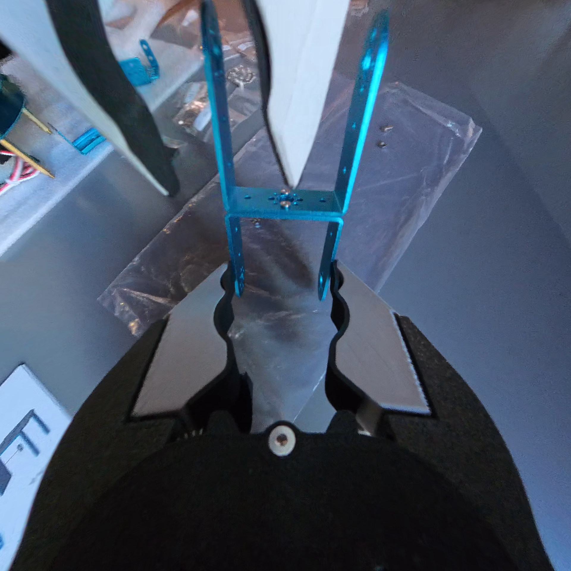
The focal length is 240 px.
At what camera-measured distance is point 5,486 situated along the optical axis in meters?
0.15

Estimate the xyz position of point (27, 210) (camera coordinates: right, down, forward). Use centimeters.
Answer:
(-24.4, -7.1, 22.7)

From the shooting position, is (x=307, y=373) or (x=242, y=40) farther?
(x=242, y=40)

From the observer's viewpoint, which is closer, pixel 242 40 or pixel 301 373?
pixel 301 373

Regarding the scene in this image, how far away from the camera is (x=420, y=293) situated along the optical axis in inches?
6.41

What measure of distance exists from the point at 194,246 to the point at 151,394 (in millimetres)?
151

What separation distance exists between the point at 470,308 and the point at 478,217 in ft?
0.23

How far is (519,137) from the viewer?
0.20 meters

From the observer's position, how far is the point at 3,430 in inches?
6.37

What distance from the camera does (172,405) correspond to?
62 mm

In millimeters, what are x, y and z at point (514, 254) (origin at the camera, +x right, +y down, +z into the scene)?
(157, -22, 164)

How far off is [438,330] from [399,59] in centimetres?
27.9

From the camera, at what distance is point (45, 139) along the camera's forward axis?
262 mm

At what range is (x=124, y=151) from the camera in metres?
0.07

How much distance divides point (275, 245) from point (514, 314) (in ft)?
0.54

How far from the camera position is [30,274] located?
0.21 m

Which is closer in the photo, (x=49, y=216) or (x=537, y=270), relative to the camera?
(x=537, y=270)

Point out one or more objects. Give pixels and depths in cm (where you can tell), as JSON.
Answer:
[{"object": "blue H-shaped bracket", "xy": [284, 207], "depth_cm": 11.0}, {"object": "clear plastic bag", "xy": [417, 154]}, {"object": "grey worktop", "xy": [494, 278], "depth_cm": 16.1}]
